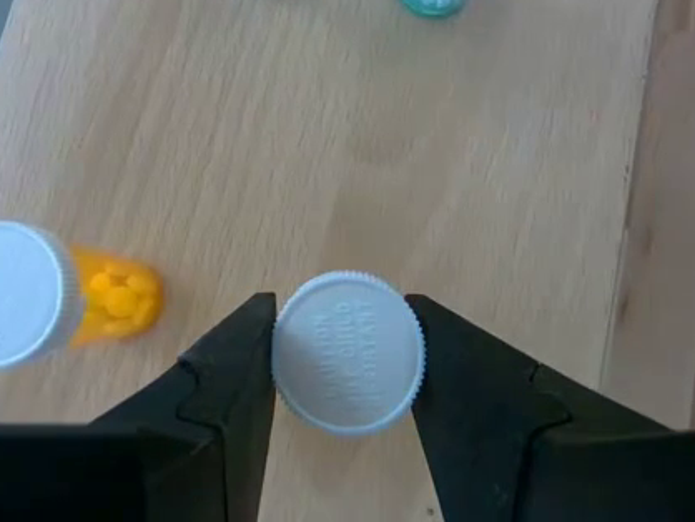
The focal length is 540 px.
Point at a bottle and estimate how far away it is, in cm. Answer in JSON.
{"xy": [32, 296], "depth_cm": 9.5}
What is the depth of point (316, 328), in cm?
9.1
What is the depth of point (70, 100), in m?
0.162
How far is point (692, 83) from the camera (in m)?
0.294
